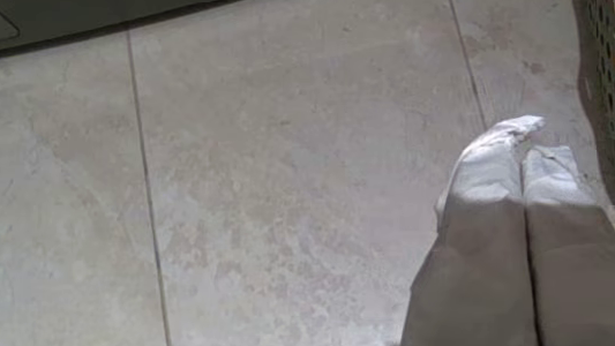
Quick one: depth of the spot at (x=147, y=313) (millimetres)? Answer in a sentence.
From the lens, the spot at (x=147, y=313) is about 722 millimetres away.

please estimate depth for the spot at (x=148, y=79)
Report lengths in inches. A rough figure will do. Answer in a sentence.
From the lens, the spot at (x=148, y=79) is about 31 inches away.

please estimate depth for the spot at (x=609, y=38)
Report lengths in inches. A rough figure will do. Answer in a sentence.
The spot at (x=609, y=38) has a depth from the camera of 24 inches.

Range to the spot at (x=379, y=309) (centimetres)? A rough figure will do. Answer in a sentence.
The camera is separated from the spot at (x=379, y=309) by 69 centimetres.

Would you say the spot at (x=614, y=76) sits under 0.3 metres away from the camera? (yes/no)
No.

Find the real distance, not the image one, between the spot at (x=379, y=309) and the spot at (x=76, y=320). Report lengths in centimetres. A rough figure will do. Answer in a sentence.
As the crow flies, the spot at (x=379, y=309) to the spot at (x=76, y=320) is 28 centimetres.

